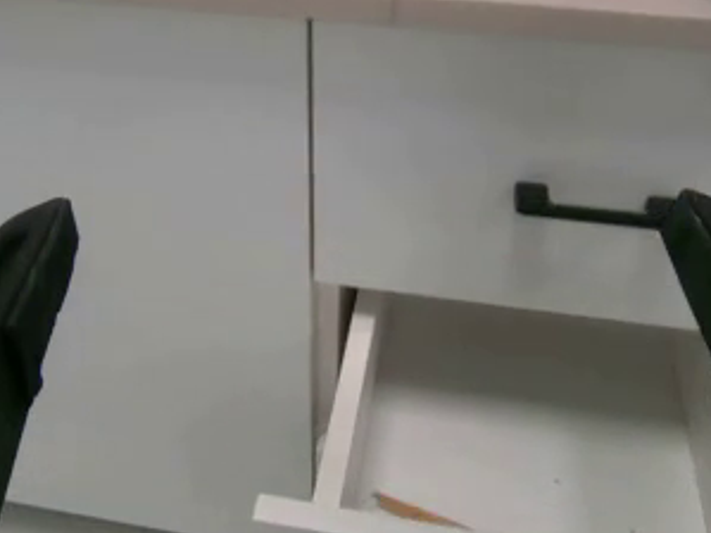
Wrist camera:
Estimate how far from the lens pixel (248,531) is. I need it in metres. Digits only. 0.816
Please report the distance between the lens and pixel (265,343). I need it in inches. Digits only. 24.5
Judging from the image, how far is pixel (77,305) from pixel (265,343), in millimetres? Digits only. 157
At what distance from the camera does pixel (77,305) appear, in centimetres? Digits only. 62.6
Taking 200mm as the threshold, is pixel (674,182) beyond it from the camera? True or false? true
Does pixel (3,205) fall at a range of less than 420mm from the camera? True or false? false
